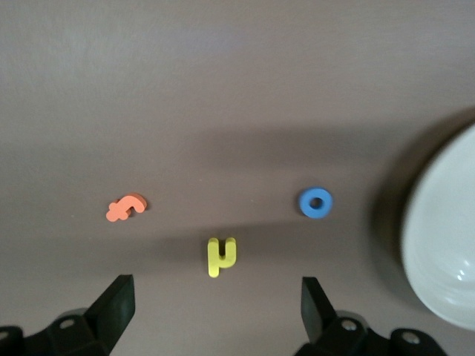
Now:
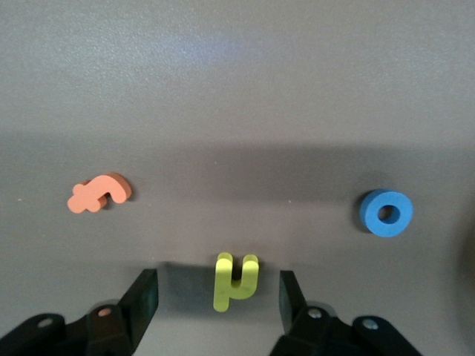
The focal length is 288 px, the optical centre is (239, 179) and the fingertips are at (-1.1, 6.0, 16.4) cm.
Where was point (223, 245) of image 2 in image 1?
[211, 233]
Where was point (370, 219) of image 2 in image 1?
[305, 207]
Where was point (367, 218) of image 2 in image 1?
[303, 207]
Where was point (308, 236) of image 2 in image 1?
[266, 222]
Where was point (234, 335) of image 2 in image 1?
[225, 292]
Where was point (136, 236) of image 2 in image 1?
[152, 232]
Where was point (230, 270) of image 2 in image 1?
[217, 248]
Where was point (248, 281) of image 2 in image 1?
[230, 255]
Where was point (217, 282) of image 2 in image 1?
[210, 258]
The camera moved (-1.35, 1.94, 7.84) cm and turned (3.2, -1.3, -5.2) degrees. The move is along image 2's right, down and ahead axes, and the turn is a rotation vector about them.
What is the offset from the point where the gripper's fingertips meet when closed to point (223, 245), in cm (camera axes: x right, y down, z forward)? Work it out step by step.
In image 1: (211, 233)
Lens distortion: small
Corrected for the turn = (211, 233) rotated by (-3.2, 1.3, 5.2) degrees = (212, 247)
Disparity in x = 212 − 223 = -11 px
Pixels from centre = 212 − 239 = -27 px
Depth = (focal length × move right − pixels from centre × move ahead) ÷ disparity = (288 × (-1.35) − (-27) × 7.84) ÷ (-11) = (-388.8 − (-211.68)) ÷ (-11) = -177.12 ÷ (-11) = 16.1 cm
Right of the camera = (x − centre x) × depth ÷ focal length = (223 − 239) × 16.1 ÷ 288 = -0.9 cm
Down from the camera = (y − centre y) × depth ÷ focal length = (245 − 179) × 16.1 ÷ 288 = 3.7 cm
From the fingertips = (right, down, depth) − fingertips = (-0.9, 3.7, 16.1) − (-1.1, 6.0, 16.4) = (0.2, -2.3, -0.3) cm
Between the fingers? no
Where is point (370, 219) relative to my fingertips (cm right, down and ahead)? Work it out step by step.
In image 1: (305, 207)
Lens distortion: small
Corrected for the turn = (305, 207) rotated by (-3.2, 1.3, 5.2) degrees = (309, 230)
Disparity in x = 309 − 370 = -61 px
Pixels from centre = 309 − 239 = 70 px
Depth = (focal length × move right − pixels from centre × move ahead) ÷ disparity = (288 × (-1.35) − 70 × 7.84) ÷ (-61) = (-388.8 − 548.8) ÷ (-61) = -937.6 ÷ (-61) = 15.4 cm
Right of the camera = (x − centre x) × depth ÷ focal length = (370 − 239) × 15.4 ÷ 288 = 7.0 cm
Down from the camera = (y − centre y) × depth ÷ focal length = (219 − 179) × 15.4 ÷ 288 = 2.1 cm
From the fingertips = (right, down, depth) − fingertips = (7.0, 2.1, 15.4) − (-1.1, 6.0, 16.4) = (8.1, -3.9, -1.0) cm
Between the fingers? no
